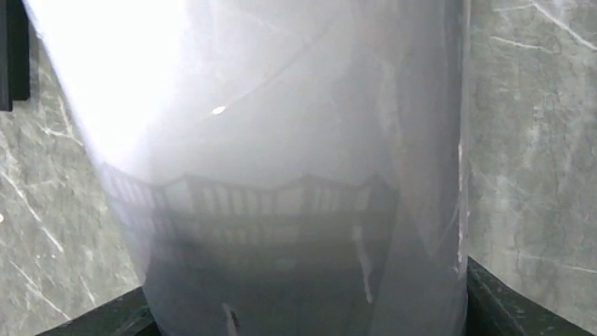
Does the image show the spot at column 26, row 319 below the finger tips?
yes
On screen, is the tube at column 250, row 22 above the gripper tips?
yes
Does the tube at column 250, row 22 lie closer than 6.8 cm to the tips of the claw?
no
